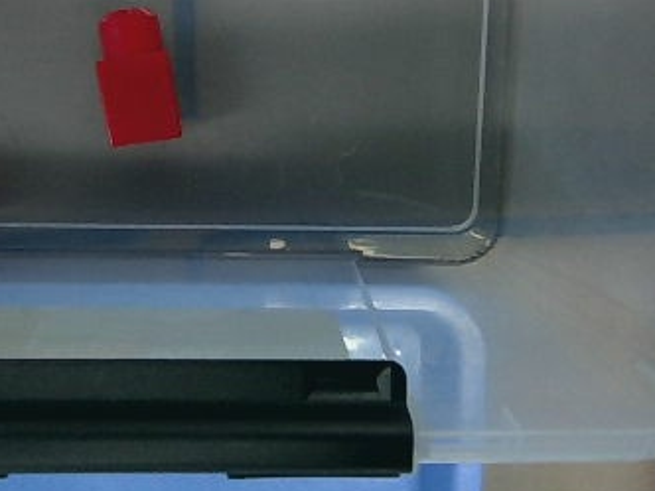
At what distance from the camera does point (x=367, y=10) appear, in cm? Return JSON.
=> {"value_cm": 41.9}
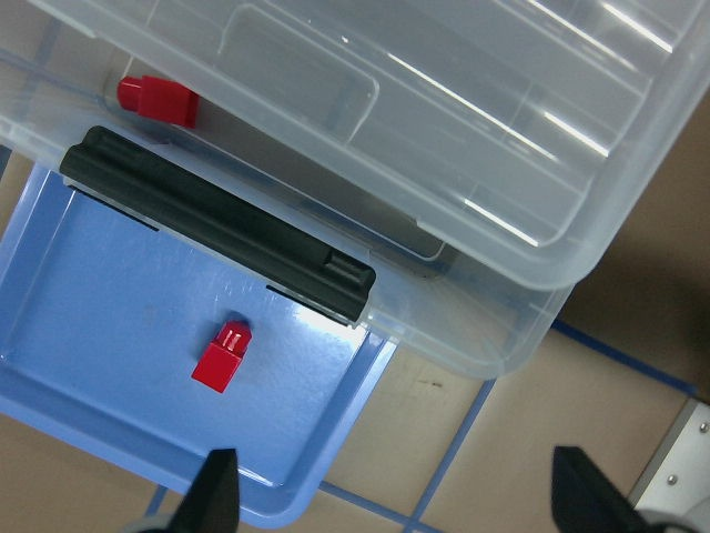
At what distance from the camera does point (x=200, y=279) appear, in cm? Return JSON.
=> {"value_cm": 45.9}
